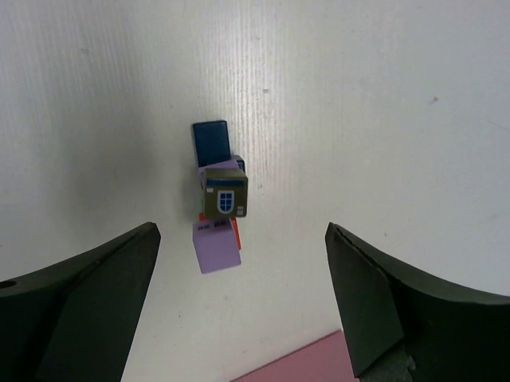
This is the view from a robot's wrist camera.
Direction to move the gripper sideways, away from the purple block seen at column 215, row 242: right.
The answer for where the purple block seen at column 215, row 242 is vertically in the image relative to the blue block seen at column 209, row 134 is down.
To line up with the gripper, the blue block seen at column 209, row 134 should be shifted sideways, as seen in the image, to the right.
